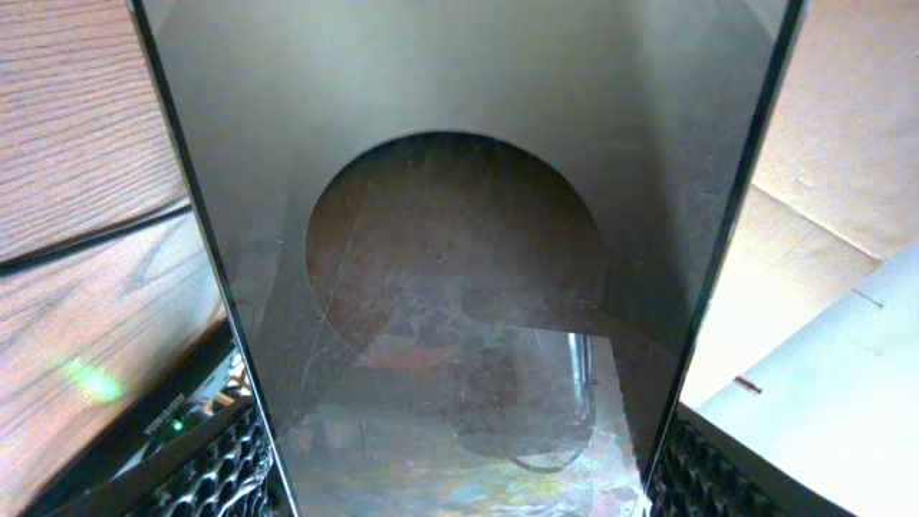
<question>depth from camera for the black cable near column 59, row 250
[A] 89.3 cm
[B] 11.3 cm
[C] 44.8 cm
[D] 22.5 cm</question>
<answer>D</answer>
